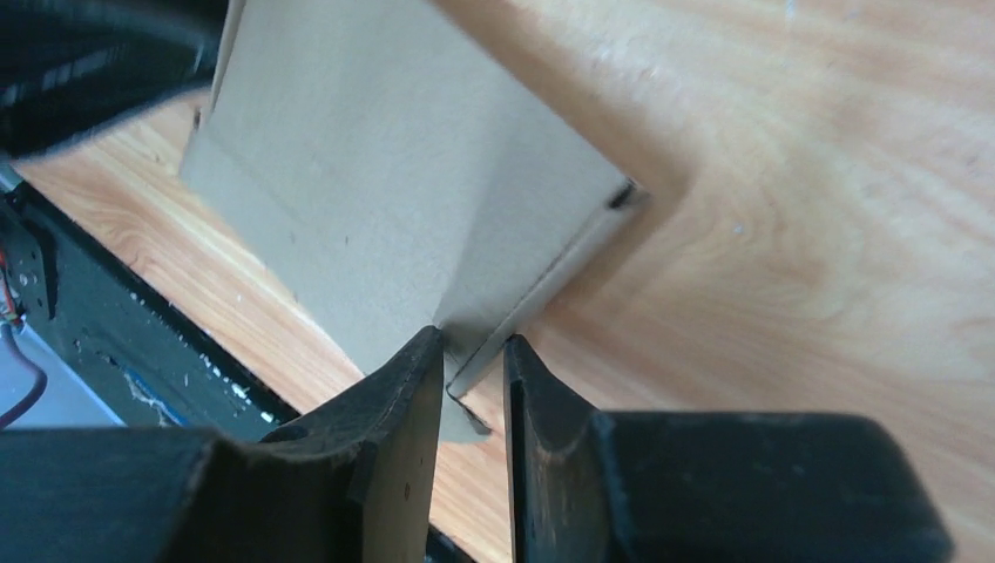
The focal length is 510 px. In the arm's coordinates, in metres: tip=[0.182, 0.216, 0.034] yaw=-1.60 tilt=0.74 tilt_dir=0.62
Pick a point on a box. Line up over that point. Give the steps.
Box: at (387, 188)
Spot straight below the gripper: (476, 336)
Offset right in the picture ≈ -0.032 m
Offset up in the picture ≈ 0.042 m
Picture right, in the arm's axes = (cos(yaw), sin(yaw)) = (cos(-1.60), sin(-1.60)) = (-0.029, -1.000)
Picture up, in the arm's axes = (-sin(yaw), cos(yaw)) = (1.000, -0.029)
Move = offset right × picture right + offset up × picture up = -0.032 × (-0.029, -1.000) + 0.042 × (1.000, -0.029) = (0.043, 0.031) m
New position = tip + move = (0.182, 0.216) + (0.043, 0.031) = (0.225, 0.247) m
Length of the move = √(0.043² + 0.031²) = 0.053 m
Lined up before moving (within 0.02 m)? 0.053 ≥ 0.02, so no
